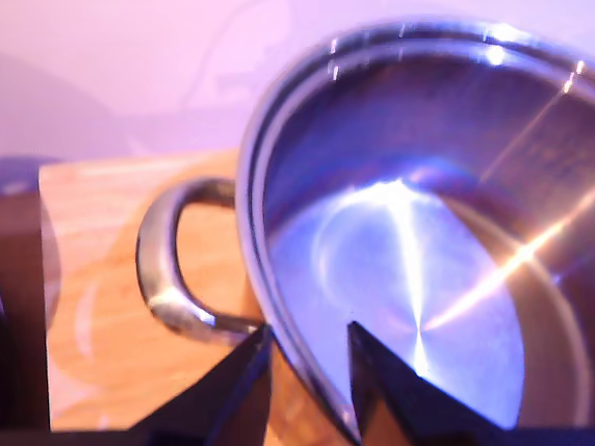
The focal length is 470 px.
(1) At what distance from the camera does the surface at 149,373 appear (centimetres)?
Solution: 23.5 centimetres.
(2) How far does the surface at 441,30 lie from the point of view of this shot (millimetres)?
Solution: 230 millimetres.
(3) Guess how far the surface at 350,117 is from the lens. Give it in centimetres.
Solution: 24.4 centimetres.
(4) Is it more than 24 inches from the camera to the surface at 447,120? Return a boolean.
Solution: False
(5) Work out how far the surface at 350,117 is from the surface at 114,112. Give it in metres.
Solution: 0.243 metres.
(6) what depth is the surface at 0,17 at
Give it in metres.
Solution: 0.318 metres.
